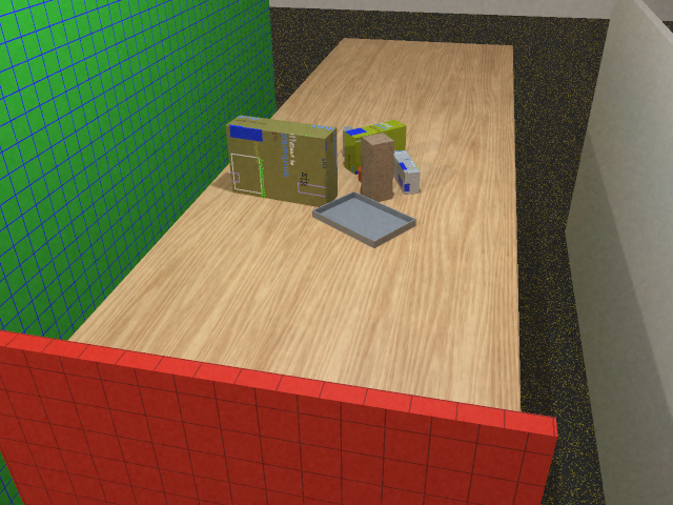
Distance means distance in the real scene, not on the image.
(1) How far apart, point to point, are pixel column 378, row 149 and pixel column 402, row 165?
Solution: about 9cm
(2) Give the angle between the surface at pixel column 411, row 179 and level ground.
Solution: about 90 deg
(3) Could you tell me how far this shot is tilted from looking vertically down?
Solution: about 58 deg
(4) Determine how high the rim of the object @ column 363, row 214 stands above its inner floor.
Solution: about 1cm
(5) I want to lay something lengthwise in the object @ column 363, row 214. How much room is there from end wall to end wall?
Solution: about 13cm
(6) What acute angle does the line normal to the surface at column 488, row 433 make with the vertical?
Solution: about 90 deg
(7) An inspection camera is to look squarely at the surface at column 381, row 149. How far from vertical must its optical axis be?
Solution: about 89 deg
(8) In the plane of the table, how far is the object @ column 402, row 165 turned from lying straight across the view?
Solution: about 81 deg
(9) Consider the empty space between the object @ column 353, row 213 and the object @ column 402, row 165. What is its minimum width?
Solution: about 7cm
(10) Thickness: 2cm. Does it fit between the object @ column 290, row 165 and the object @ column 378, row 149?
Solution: yep
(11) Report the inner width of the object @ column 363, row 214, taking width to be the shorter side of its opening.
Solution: about 9cm
